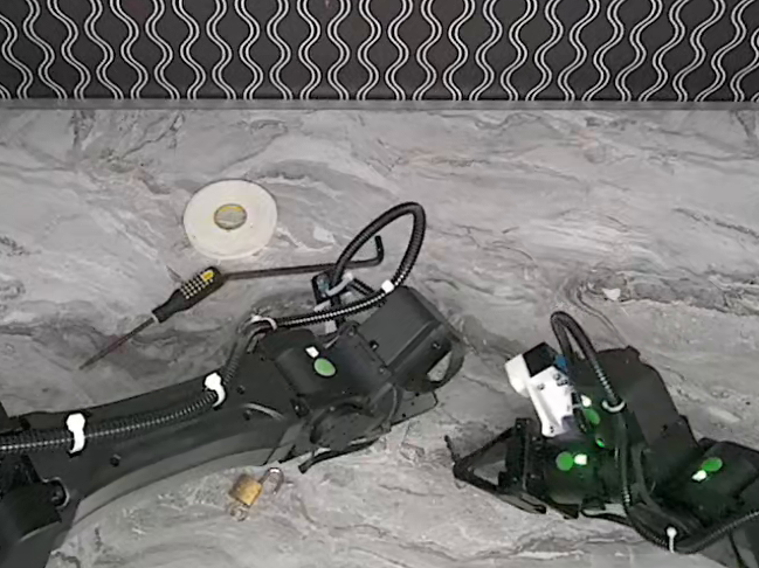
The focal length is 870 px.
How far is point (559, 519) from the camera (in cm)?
86.9
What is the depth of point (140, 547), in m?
0.853
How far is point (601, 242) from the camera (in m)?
1.085
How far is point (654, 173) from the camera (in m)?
1.154
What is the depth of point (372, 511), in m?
0.875
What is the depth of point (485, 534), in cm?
85.9
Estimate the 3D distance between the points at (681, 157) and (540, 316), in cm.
33.2
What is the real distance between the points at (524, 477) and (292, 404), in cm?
26.1
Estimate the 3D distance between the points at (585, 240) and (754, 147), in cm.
30.2
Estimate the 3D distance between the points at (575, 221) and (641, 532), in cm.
51.5
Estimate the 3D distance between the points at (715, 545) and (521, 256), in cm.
49.1
